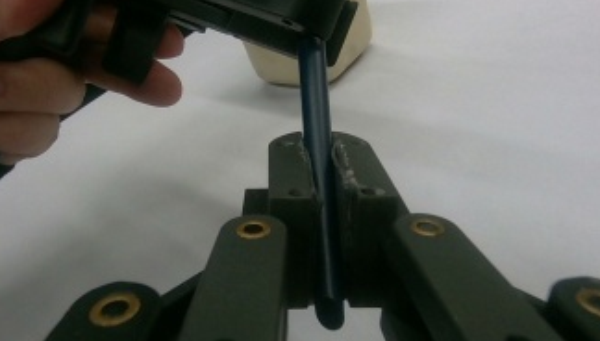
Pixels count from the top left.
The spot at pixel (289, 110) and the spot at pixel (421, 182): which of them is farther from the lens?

the spot at pixel (289, 110)

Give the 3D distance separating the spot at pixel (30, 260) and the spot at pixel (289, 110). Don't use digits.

twenty centimetres

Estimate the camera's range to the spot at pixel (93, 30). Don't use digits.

sixteen centimetres

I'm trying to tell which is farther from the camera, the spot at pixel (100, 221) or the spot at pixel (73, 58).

the spot at pixel (100, 221)

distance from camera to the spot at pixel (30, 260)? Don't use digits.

twenty-six centimetres

